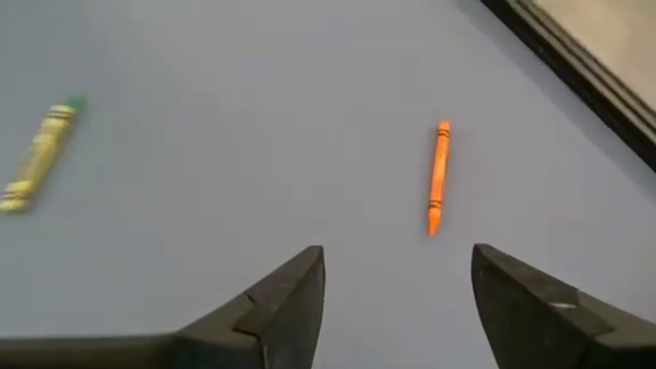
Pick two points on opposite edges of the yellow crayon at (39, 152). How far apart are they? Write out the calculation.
True span ≈ 2.1 cm
Edge pixels: (29, 147), (55, 161)
Apparent span = √((55 - 29)² + (161 - 147)²) = 30 px
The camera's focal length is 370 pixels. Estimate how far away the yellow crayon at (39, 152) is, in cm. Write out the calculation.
Depth = focal length × true span / apparent span = 370 × 2.1 / 30 = 25.9 cm
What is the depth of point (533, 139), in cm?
30.5
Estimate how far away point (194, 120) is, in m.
0.273
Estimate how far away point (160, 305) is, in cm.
22.3
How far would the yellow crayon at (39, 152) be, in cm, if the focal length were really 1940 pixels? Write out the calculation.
Depth = focal length × true span / apparent span = 1940 × 2.1 / 30 = 135.8 cm
